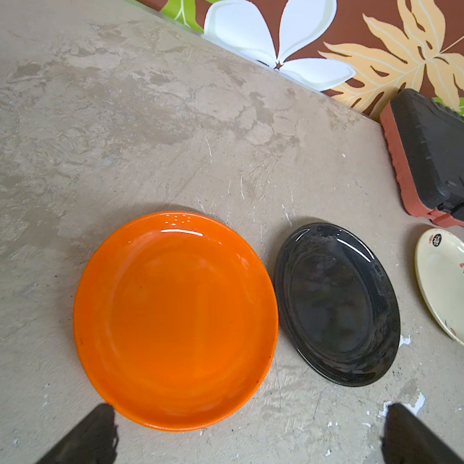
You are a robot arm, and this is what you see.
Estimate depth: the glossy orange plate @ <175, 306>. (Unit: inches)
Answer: Estimated at 9.2 inches.
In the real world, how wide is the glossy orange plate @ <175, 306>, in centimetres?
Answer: That'd be about 14.8 centimetres.
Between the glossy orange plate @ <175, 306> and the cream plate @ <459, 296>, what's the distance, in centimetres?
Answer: Looks like 38.6 centimetres.
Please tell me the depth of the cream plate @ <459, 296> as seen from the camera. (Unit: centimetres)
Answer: Estimated at 41.4 centimetres.
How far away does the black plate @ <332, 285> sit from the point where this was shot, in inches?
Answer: Somewhere near 12.0 inches.
